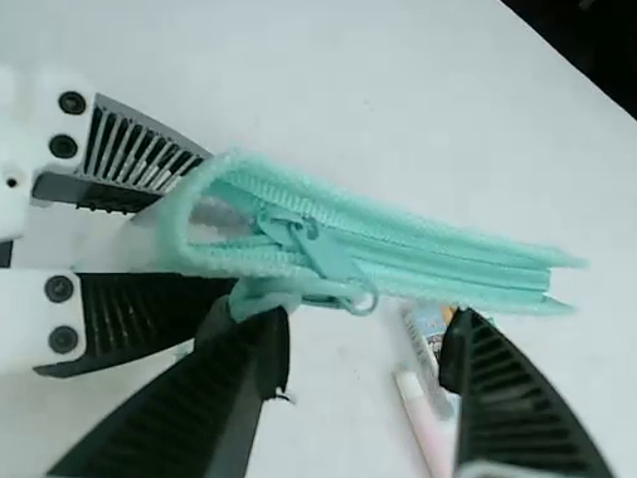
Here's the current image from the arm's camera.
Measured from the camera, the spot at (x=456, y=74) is 43 centimeters away.
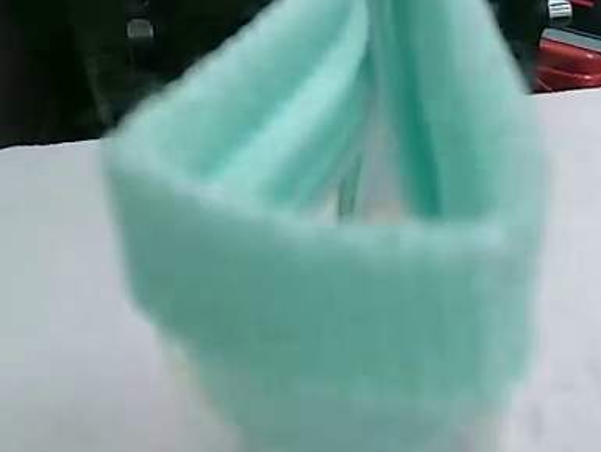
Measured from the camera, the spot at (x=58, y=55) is 111 centimeters away.
